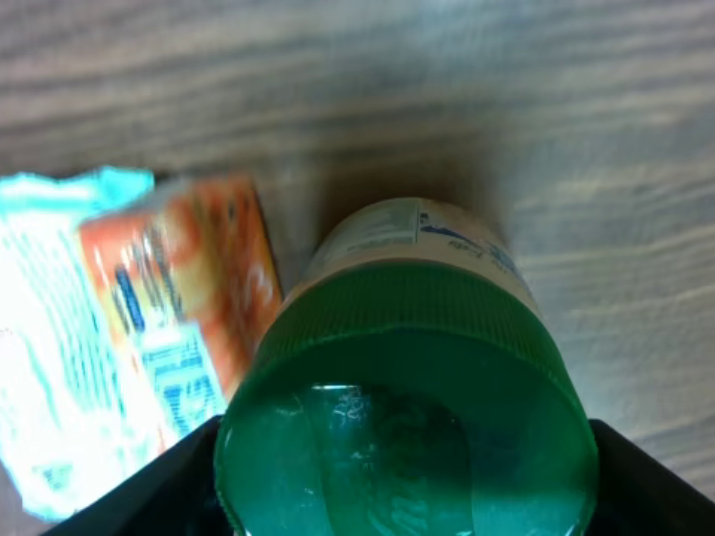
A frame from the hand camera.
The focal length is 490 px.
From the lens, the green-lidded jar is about 6.9 centimetres away.
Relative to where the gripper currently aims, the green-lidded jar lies 0.1 centimetres left and 2.1 centimetres up.
